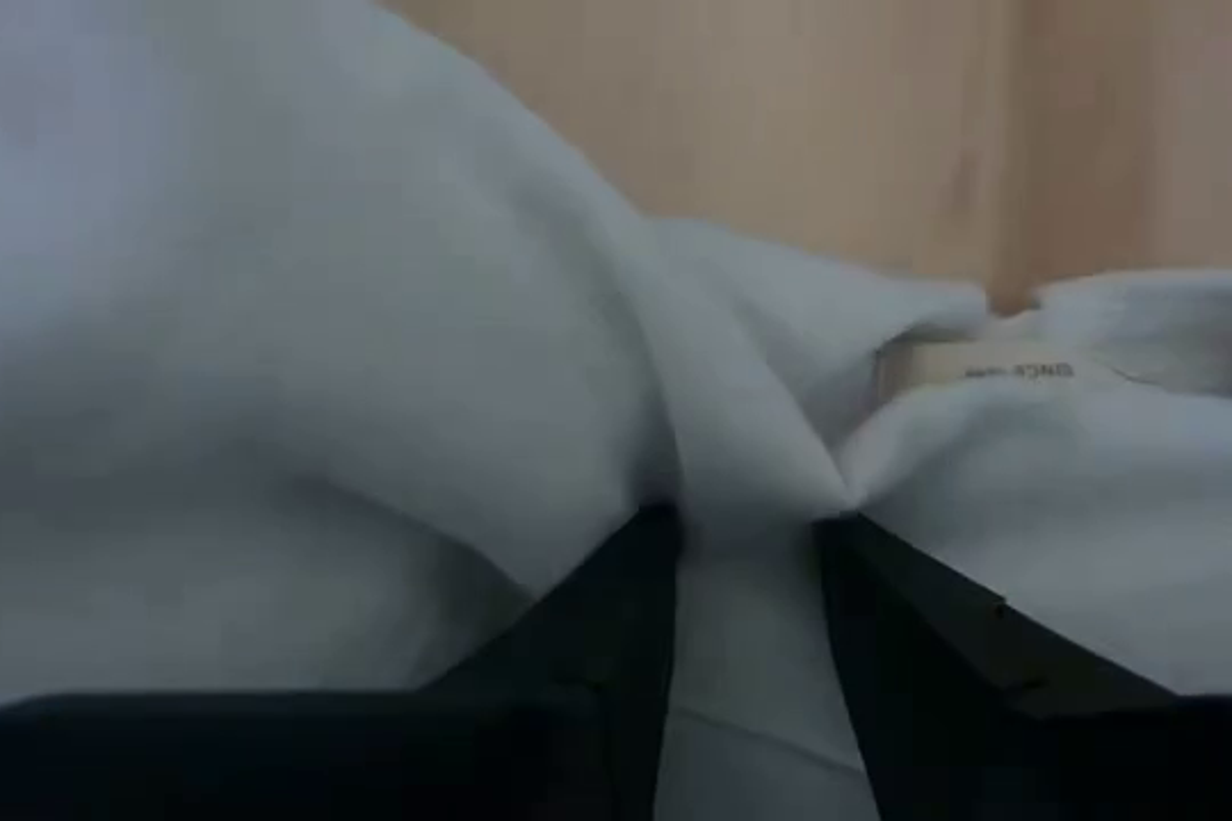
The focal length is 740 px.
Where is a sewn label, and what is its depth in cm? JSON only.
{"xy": [918, 363], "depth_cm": 10.5}
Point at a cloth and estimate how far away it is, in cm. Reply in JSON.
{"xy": [357, 356], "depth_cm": 9.4}
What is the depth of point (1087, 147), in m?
0.114
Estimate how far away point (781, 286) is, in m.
0.102
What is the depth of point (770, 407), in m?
0.096
